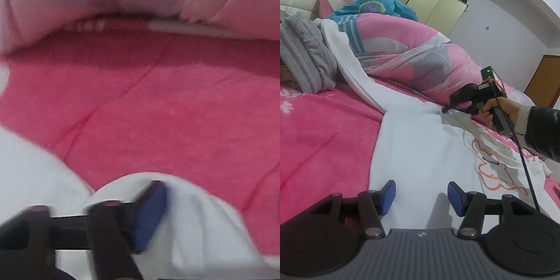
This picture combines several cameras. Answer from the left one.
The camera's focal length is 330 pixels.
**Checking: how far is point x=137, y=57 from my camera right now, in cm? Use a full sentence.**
From the lens, point x=137, y=57 is about 26.8cm away.

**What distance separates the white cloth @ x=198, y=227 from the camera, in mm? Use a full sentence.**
The white cloth @ x=198, y=227 appears at a camera distance of 137mm.

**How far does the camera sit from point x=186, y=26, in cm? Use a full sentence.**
Point x=186, y=26 sits 25.5cm from the camera.

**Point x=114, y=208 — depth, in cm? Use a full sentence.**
Seen from the camera, point x=114, y=208 lies at a depth of 9.8cm.

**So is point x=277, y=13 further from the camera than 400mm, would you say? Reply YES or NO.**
NO

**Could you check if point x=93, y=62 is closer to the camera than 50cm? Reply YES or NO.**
YES

